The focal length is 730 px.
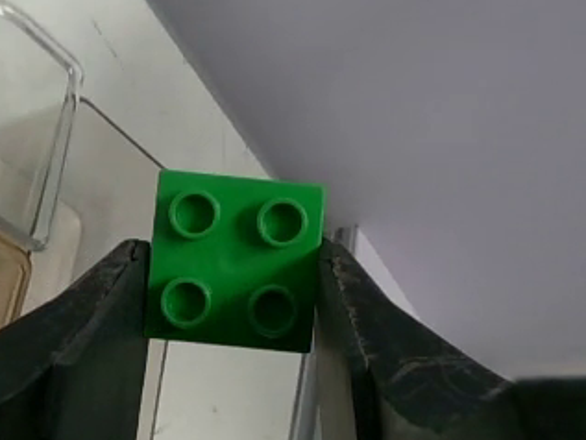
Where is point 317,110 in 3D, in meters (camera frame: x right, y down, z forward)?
(0.018, -0.084, 0.553)

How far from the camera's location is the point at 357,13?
486mm

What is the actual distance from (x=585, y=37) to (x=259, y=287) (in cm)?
42.1

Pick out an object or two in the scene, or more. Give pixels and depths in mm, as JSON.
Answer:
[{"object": "lego brick", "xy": [235, 246], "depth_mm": 135}]

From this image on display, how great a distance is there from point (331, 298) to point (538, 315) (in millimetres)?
662

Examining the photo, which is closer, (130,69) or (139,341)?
(139,341)

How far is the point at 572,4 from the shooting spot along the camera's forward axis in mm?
465

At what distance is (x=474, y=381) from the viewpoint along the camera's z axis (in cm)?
8.0

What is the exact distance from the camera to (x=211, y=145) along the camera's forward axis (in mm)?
459

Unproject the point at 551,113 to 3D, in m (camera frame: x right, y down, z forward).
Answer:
(0.189, -0.078, 0.534)

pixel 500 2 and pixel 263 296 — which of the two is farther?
pixel 500 2

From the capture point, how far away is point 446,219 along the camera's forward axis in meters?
0.64

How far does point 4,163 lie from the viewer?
10.26 inches

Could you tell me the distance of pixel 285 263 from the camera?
136 millimetres

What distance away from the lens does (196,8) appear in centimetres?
48.6

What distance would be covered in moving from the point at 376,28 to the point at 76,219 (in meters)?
0.26

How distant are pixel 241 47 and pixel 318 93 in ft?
0.23

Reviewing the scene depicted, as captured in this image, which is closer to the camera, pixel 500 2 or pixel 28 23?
pixel 28 23
